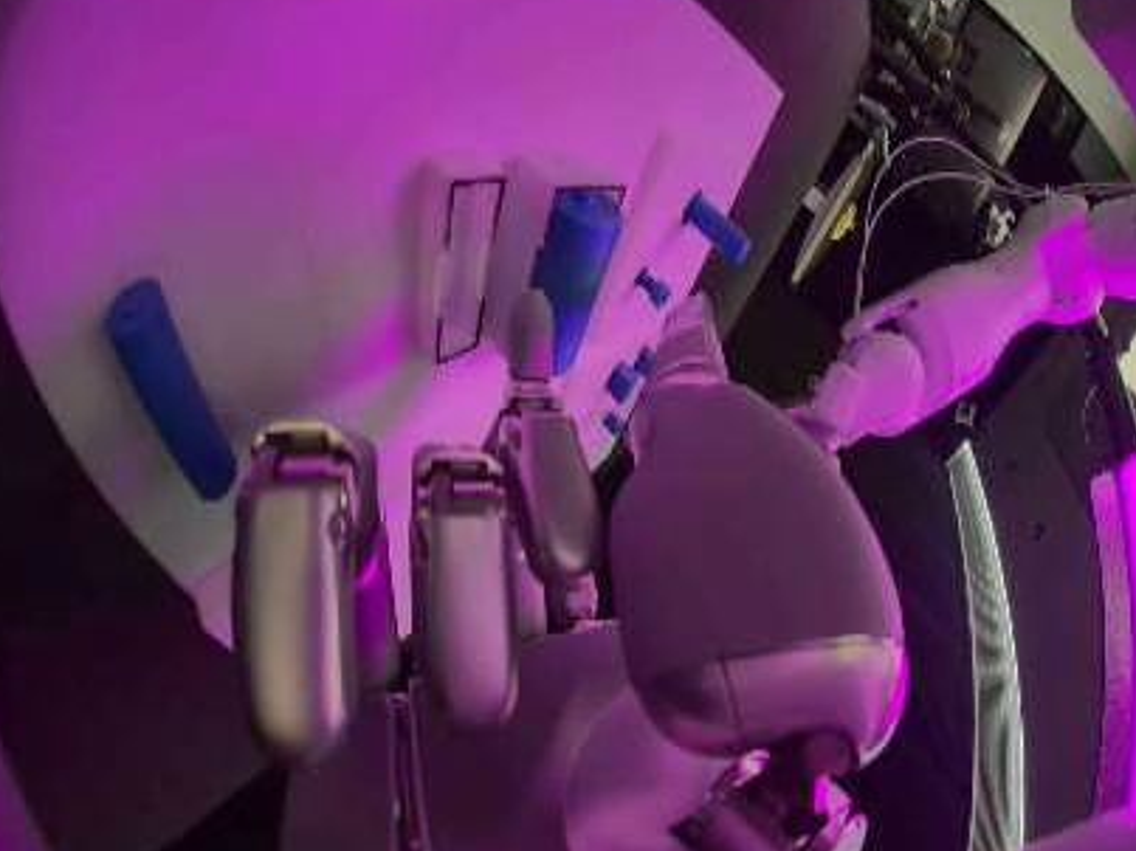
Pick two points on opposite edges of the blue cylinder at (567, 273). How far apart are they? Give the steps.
Physical size ≈ 2.5 cm
Opposite edges: (533, 263), (600, 284)
Apparent size = √((600 − 533)² + (284 − 263)²) = 70 px
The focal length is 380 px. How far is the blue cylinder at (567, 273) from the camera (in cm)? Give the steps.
Distance = focal length × physical size ÷ apparent size = 380 × 2.5 ÷ 70 = 13.6 cm
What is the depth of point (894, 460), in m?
1.81
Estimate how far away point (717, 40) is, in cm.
15.3
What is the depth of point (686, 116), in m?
0.17
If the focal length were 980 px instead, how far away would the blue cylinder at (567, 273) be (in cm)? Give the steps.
Distance = focal length × physical size ÷ apparent size = 980 × 2.5 ÷ 70 = 35.0 cm
